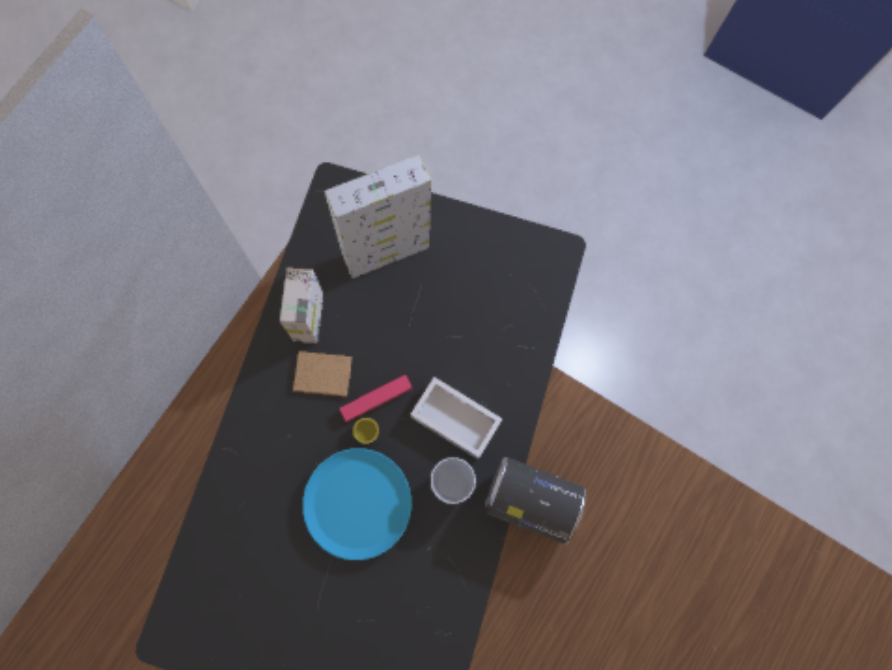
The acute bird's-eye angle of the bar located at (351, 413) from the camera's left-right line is 28 degrees.
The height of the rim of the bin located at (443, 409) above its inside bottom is 0.8 inches.
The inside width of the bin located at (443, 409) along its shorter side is 1.8 inches.
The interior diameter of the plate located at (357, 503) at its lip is 5.3 inches.
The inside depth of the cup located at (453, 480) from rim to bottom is 1.8 inches.
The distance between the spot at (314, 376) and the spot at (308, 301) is 4.9 inches.
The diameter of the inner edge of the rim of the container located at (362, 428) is 1.1 inches.
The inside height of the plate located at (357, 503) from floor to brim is 0.5 inches.
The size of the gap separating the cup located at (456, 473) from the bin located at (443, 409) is 0.7 inches.
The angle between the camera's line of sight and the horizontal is 76 degrees.
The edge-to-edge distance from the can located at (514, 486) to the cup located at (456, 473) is 0.8 inches.
